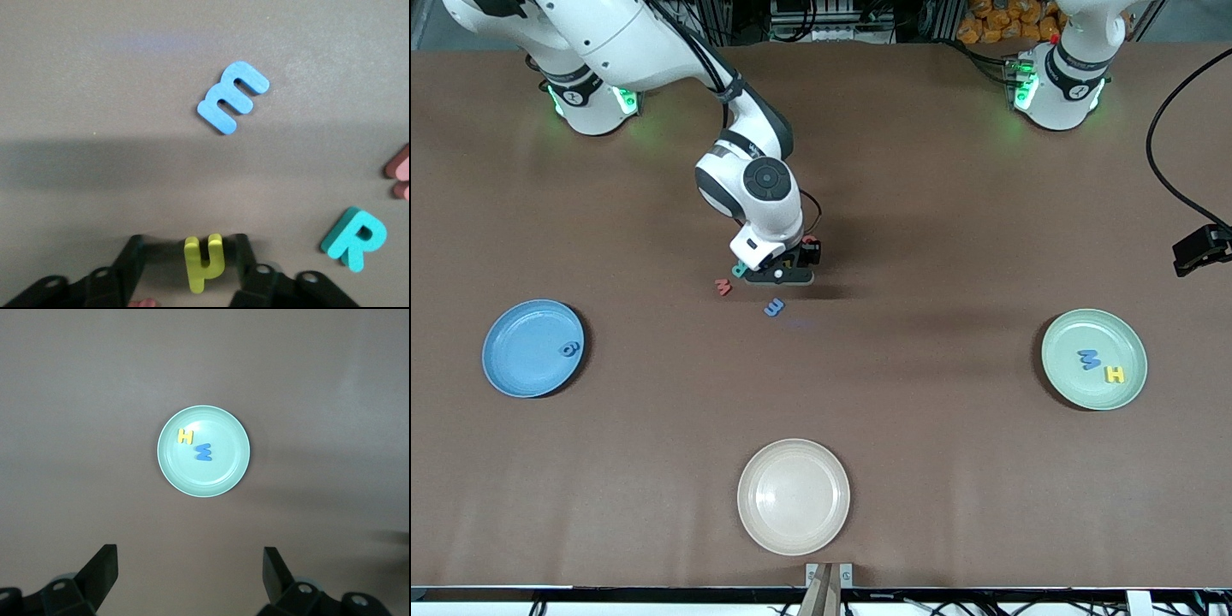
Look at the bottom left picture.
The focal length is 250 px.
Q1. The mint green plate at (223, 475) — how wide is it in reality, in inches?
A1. Roughly 7.9 in.

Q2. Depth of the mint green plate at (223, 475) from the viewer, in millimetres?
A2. I'd estimate 558 mm.

